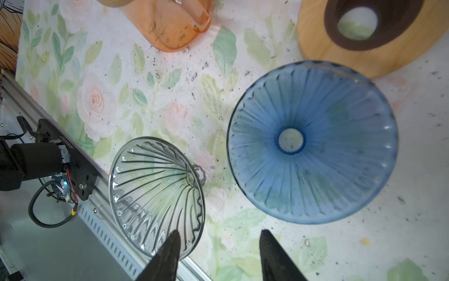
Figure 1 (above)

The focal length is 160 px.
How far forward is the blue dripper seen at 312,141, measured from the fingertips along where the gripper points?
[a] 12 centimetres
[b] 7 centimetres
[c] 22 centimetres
b
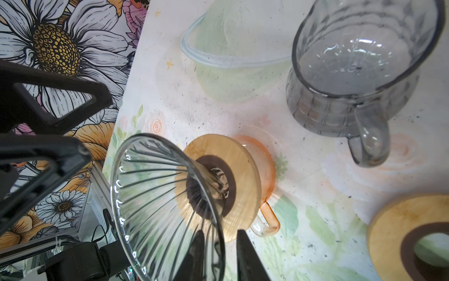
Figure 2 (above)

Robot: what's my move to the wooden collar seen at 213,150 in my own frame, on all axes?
0 centimetres to the left, then 2 centimetres up, then 8 centimetres forward
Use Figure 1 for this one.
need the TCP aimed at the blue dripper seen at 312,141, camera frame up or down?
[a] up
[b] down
a
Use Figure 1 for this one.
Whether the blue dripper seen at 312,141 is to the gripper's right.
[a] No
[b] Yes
b
